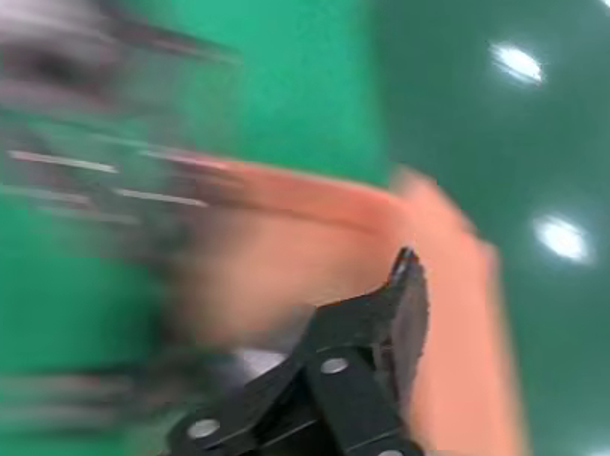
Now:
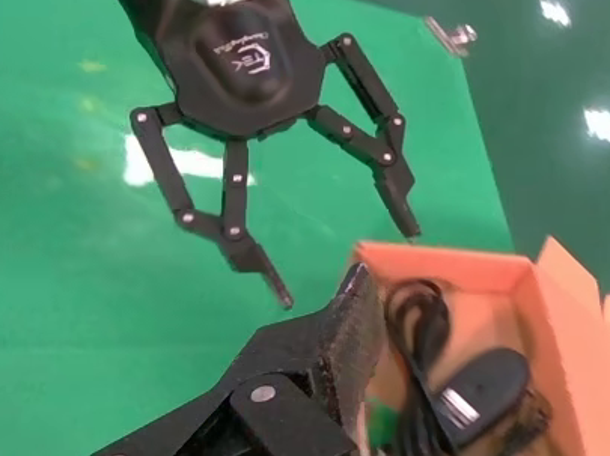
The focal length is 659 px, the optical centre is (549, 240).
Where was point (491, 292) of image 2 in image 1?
[357, 227]
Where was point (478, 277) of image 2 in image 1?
[345, 210]
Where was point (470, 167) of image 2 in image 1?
[352, 89]
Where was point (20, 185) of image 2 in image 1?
out of view
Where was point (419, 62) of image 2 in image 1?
out of view
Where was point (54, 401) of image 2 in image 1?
out of view
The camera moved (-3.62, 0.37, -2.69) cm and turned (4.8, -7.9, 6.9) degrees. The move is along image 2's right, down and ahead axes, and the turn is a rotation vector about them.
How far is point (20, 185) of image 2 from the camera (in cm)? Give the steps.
Same point in image 1: out of view, so can't triangulate
Depth ≈ 51.5 cm
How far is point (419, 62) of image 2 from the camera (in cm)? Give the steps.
Same point in image 1: out of view, so can't triangulate
Depth ≈ 87.3 cm
